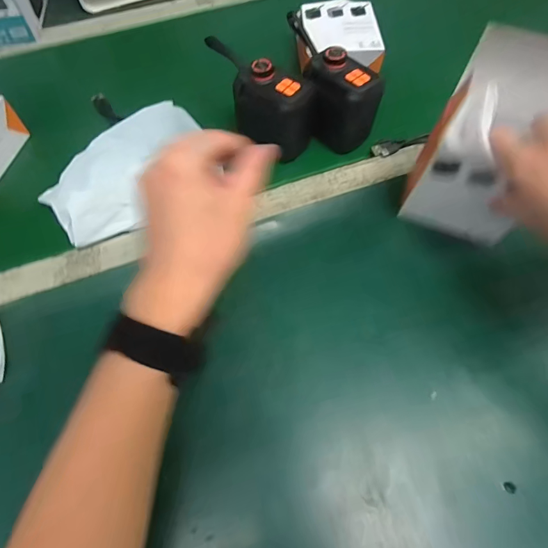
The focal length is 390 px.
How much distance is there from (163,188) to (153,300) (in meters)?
0.066

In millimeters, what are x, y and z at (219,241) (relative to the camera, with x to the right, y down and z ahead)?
(-34, -22, 237)

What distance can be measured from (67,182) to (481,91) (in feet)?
1.310

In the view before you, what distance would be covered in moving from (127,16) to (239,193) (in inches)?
22.44

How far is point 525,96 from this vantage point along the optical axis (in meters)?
0.306

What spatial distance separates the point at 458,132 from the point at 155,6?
1.857 feet

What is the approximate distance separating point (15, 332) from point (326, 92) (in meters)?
0.400

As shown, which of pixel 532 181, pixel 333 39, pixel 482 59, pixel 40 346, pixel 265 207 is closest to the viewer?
pixel 532 181

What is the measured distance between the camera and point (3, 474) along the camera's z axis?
33.1cm

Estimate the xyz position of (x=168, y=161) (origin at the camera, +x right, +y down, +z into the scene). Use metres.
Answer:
(-0.065, -0.070, 0.224)

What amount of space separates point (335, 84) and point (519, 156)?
0.685ft

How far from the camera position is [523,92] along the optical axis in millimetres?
305

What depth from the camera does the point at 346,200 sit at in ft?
1.399

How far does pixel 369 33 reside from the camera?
0.481 meters

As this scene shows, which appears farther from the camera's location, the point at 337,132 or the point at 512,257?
the point at 337,132

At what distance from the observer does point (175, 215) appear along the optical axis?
8.85 inches

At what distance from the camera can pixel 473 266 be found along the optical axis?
40.0 centimetres

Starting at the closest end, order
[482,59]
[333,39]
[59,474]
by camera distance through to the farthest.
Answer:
[59,474] < [482,59] < [333,39]

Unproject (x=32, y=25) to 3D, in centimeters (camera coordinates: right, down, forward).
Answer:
(-38.0, -39.2, 53.8)

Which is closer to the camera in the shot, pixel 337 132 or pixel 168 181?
pixel 168 181

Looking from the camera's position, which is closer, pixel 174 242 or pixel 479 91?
pixel 174 242

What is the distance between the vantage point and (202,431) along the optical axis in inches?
14.23

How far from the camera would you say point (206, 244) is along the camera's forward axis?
0.765 feet
